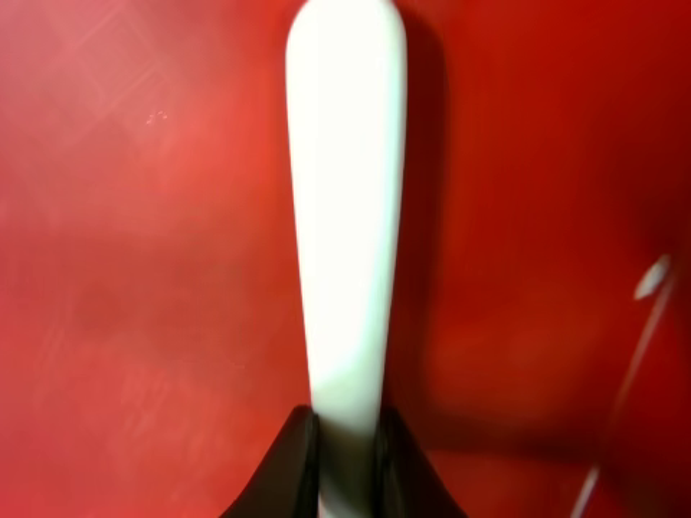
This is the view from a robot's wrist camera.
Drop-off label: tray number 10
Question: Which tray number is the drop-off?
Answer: Tray number 10

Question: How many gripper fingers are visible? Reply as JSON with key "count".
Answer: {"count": 2}

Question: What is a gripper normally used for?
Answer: It is used to grasp and hold objects so they can be moved.

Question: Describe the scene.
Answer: A long white object with a rounded end lies between two dark gripper fingers at the bottom of the view. Behind it is a shiny red surface with soft reflections. The right side is darker, with a pale streak of light.

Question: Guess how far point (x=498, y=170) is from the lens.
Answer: 8.3 cm

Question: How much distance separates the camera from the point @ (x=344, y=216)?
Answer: 8.3 cm

